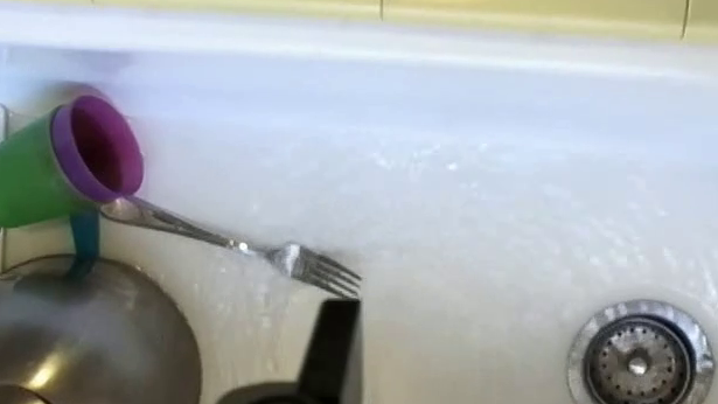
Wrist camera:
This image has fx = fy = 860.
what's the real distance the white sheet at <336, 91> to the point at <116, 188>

White sheet not found

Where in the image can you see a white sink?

<492, 108>

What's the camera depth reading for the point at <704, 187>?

~62.1 cm

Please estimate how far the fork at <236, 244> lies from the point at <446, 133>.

~18.1 cm

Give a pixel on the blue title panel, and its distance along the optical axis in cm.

Not in the image

